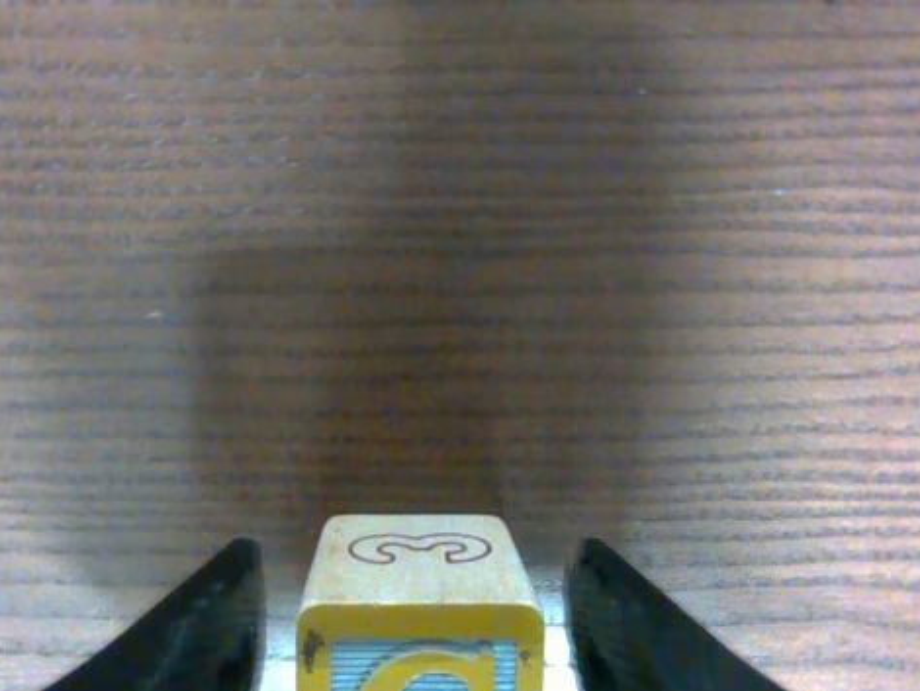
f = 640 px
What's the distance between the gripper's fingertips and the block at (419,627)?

0.022 meters

